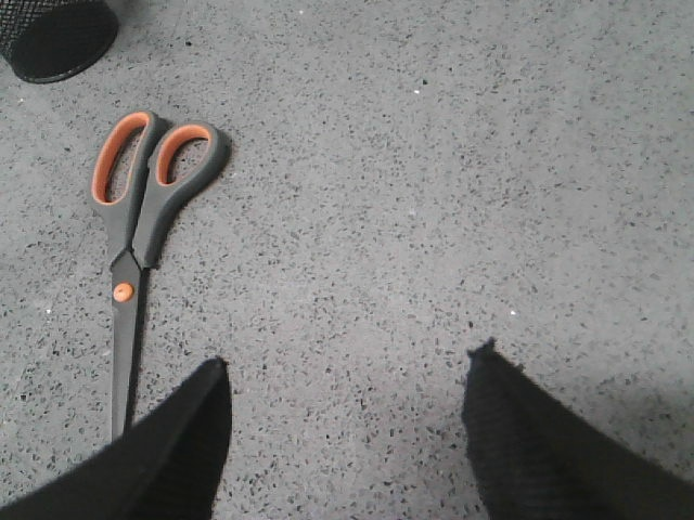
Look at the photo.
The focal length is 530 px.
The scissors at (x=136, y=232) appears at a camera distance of 0.287 meters.
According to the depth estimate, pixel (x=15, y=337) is 0.278 meters from the camera.
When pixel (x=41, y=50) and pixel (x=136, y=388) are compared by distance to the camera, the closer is pixel (x=136, y=388).
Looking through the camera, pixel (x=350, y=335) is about 0.247 meters away.
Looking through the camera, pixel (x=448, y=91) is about 0.310 meters away.
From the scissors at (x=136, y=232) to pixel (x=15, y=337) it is 0.081 meters.
